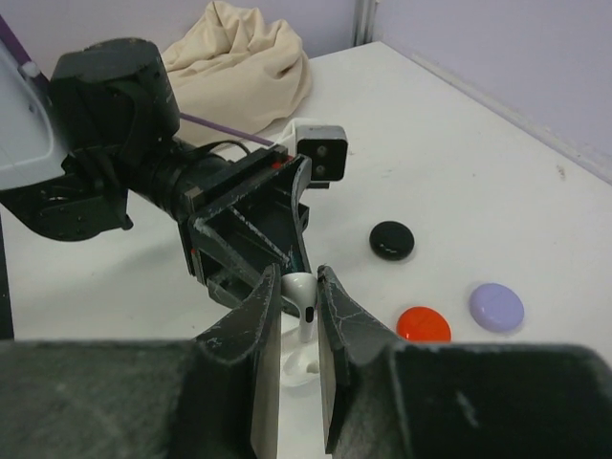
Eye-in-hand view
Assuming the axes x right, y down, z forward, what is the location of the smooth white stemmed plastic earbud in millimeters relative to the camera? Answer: (-1, 26, 144)
